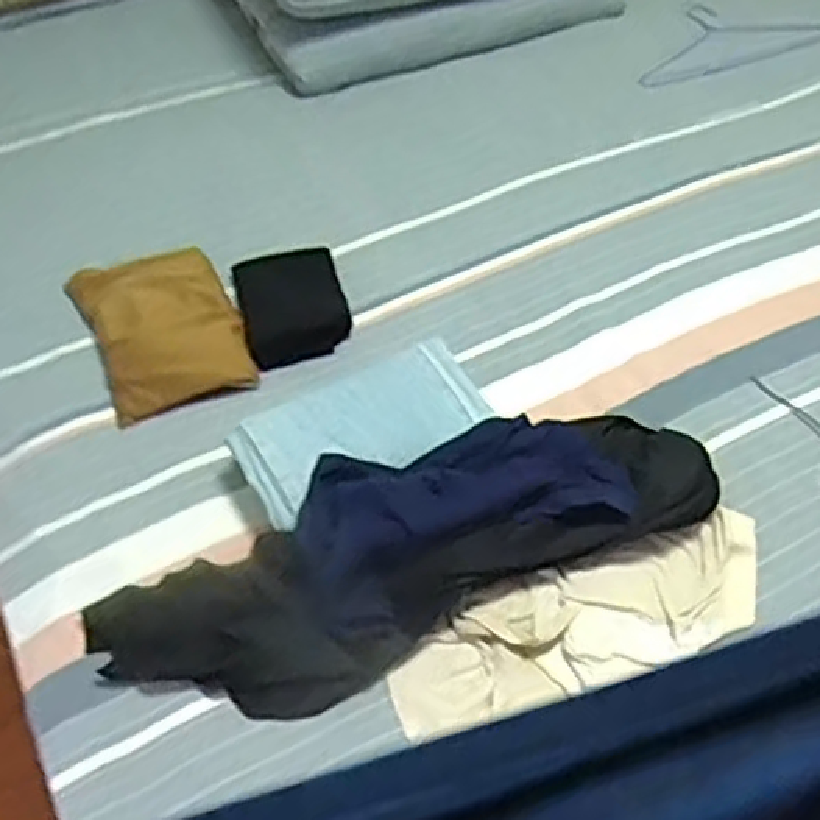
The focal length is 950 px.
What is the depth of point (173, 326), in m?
1.194
